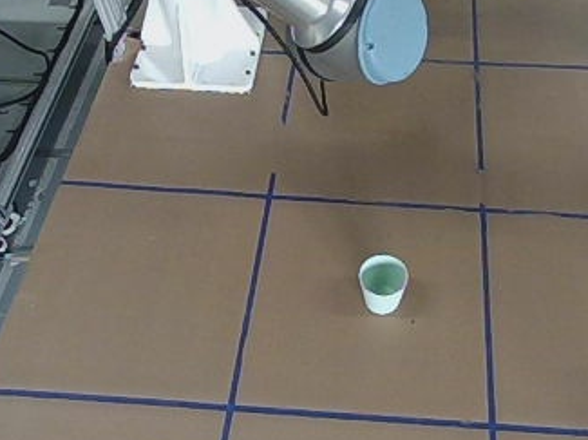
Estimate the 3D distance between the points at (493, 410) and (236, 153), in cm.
68.0
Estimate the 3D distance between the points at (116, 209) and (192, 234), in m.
0.160
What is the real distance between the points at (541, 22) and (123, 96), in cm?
95.2
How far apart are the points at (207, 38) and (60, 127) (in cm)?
132.5
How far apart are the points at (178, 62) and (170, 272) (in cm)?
50.6
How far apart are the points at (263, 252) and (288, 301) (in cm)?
11.0
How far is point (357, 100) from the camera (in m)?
1.394
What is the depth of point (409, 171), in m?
1.289
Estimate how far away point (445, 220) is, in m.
1.227
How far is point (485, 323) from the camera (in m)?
1.106
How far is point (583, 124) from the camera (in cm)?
136.2
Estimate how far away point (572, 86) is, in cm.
142.3
